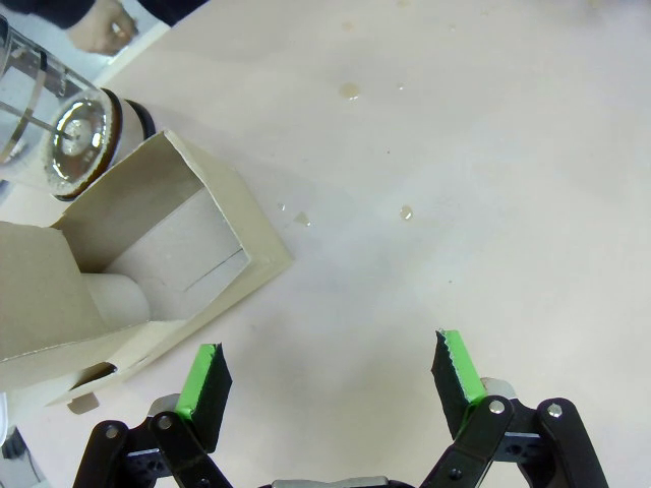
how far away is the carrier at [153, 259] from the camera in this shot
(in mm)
Estimated at 260 millimetres.
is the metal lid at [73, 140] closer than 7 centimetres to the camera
No
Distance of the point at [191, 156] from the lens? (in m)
It's roughly 0.168 metres from the lens.
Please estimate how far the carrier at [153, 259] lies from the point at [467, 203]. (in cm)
Roughly 23.0 centimetres in a straight line.
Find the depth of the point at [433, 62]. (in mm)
The depth is 239 millimetres.
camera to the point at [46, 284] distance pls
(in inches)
Its depth is about 5.6 inches.
